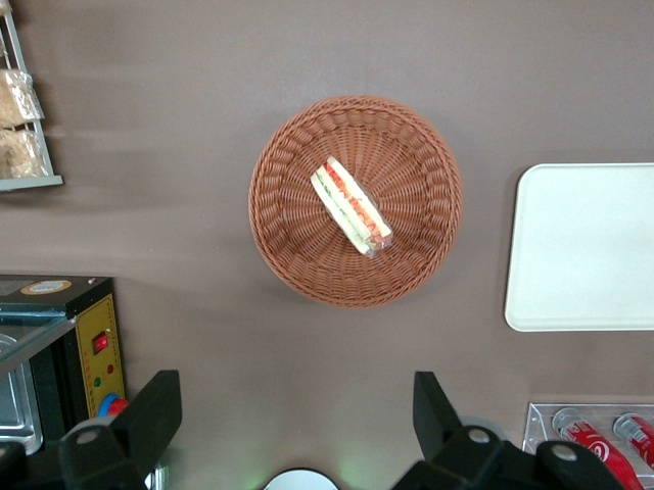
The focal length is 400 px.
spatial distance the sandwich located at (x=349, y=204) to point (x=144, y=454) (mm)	398
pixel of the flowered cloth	not found
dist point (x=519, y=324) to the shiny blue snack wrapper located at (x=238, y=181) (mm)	no shiny blue snack wrapper in view
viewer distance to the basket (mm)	595
